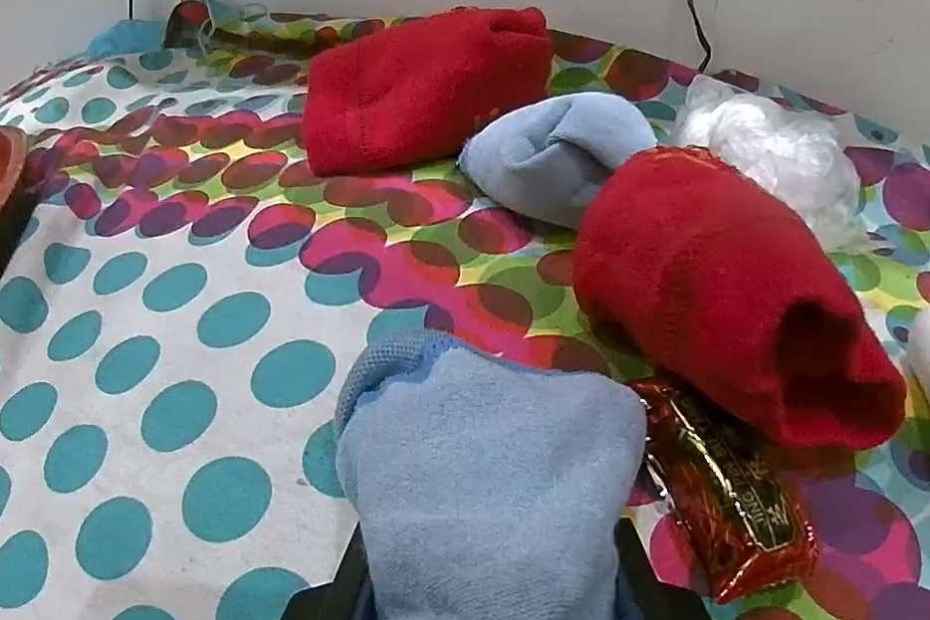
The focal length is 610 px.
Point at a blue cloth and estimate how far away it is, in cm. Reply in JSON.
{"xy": [485, 473], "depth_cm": 10.3}
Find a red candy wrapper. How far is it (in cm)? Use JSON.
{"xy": [745, 522], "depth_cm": 11.0}
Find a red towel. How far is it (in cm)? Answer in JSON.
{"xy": [712, 276], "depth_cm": 10.8}
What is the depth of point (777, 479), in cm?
11.8
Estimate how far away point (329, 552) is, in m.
0.131
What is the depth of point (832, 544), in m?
0.124
